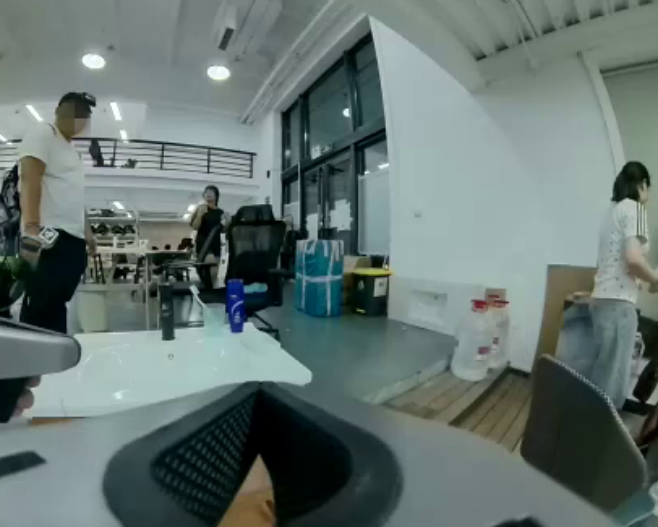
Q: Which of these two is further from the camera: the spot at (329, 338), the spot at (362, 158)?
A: the spot at (362, 158)
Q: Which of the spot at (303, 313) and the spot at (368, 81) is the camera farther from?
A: the spot at (368, 81)
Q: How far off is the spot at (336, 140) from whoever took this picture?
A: 4.16 m
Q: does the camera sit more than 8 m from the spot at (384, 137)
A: no
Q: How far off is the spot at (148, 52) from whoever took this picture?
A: 3.17 m
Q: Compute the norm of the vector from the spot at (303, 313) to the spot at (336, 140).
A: 3.11 m
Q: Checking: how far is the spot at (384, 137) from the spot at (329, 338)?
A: 3.01 m
